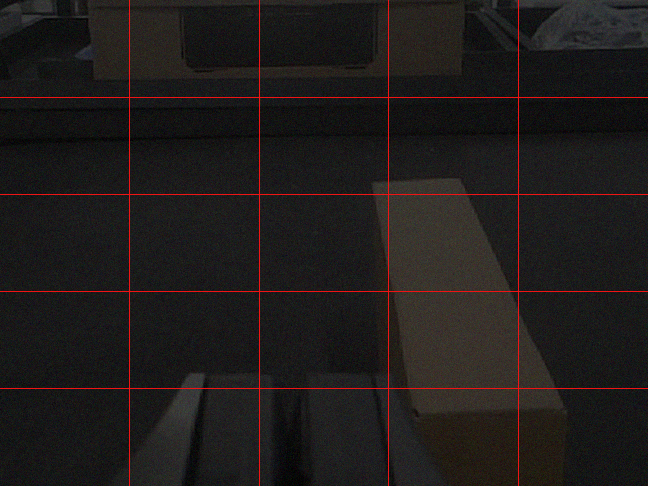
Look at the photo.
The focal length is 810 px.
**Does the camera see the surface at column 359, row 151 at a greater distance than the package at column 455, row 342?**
Yes

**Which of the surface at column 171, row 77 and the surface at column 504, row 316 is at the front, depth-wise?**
The surface at column 504, row 316

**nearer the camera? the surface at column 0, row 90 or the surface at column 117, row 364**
The surface at column 117, row 364

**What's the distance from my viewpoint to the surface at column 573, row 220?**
80.4 cm

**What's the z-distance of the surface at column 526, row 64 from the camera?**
124.5 cm

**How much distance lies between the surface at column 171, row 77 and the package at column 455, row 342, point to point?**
75.5 cm

